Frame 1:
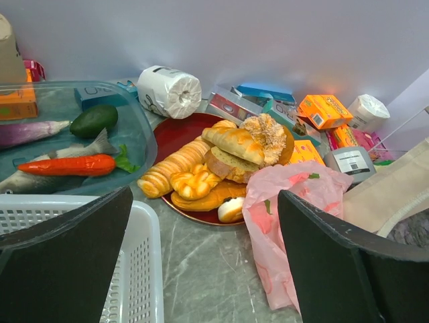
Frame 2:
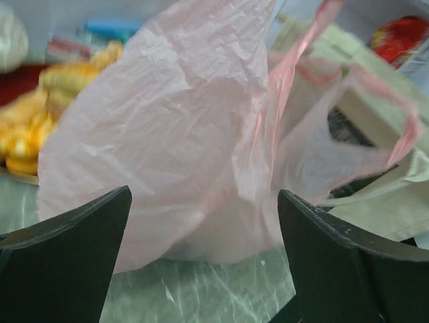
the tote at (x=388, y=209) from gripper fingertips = 15.0 inches.
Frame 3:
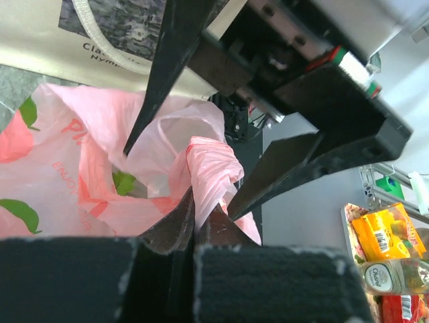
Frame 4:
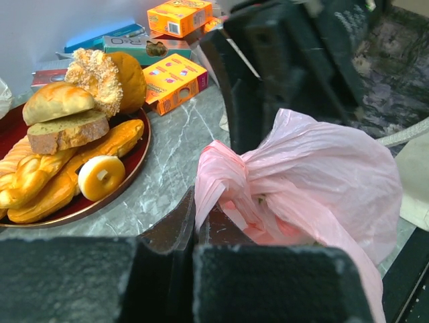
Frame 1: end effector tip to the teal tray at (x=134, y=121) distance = 17.2 inches.
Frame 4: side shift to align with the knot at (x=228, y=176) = Right by 0.5 inches.
